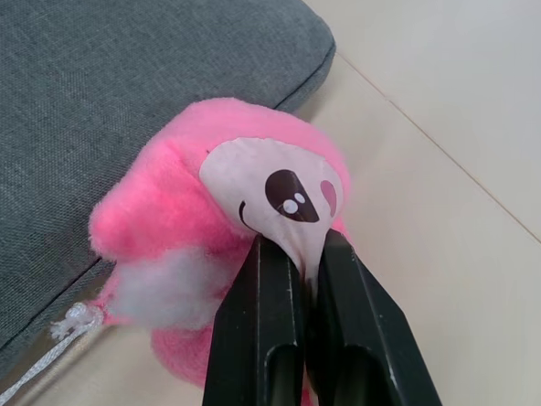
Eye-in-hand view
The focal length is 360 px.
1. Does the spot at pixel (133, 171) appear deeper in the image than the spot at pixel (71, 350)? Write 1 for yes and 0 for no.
0
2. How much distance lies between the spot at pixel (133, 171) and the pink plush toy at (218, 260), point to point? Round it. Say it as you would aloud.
three centimetres
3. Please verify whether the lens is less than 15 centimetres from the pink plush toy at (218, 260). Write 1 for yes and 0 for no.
1
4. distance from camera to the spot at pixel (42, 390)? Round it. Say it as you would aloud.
twelve centimetres
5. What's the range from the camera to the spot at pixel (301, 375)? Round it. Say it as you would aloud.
six centimetres
